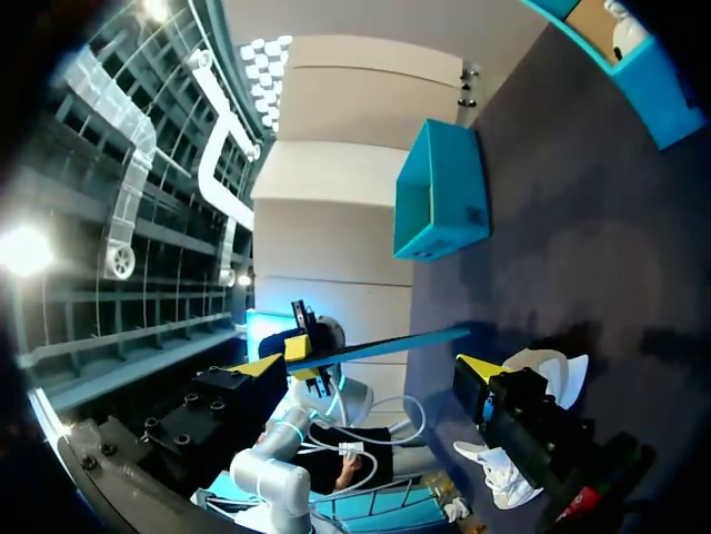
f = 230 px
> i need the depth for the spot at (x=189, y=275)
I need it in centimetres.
454.0 cm
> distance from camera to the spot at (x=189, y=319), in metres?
4.584 m
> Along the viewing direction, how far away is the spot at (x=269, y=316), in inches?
65.4 in
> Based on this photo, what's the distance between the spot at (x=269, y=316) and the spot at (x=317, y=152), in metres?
1.477 m
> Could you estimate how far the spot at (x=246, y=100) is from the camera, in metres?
3.987 m
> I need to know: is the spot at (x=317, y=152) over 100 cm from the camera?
yep
